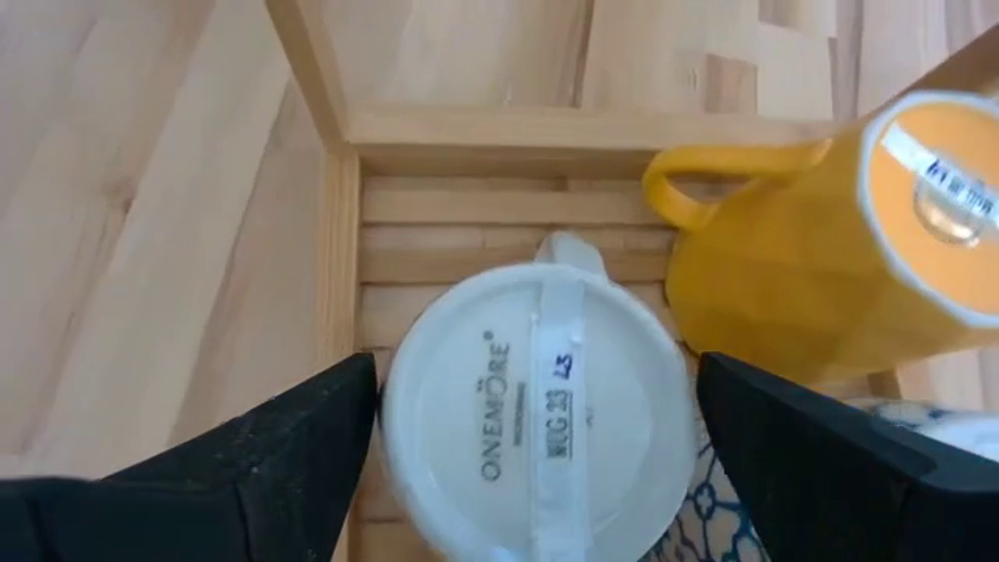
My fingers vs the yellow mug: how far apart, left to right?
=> Should be 87 mm to the right.
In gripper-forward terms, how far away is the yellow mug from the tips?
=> 42 mm in the pointing direction.
